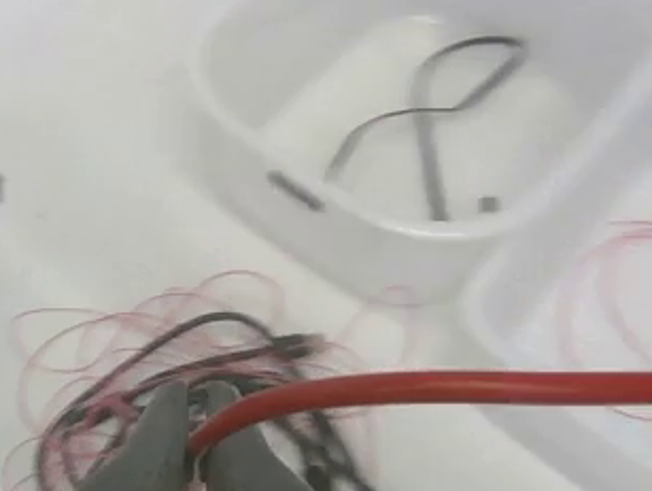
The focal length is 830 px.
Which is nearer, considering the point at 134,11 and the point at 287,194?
the point at 287,194

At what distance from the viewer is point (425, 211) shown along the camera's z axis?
0.720m

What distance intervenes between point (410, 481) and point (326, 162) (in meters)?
0.287

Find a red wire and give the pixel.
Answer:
[538,392]

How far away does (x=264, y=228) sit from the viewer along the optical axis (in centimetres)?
68.9

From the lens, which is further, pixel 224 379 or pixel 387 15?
pixel 387 15

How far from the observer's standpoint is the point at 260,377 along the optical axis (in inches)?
24.60

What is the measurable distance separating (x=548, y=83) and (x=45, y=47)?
475mm

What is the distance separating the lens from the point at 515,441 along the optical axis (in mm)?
619

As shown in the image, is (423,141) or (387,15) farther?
(387,15)

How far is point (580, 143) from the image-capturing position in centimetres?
58.5

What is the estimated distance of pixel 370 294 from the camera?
0.658 metres

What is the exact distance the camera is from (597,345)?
664 mm

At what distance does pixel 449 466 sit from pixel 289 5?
393 millimetres

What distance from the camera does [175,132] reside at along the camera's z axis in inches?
29.53

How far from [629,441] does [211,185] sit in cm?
38.5

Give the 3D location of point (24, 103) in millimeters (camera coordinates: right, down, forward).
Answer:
(-283, -135, 757)

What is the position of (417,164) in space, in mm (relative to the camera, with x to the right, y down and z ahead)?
(76, -69, 746)
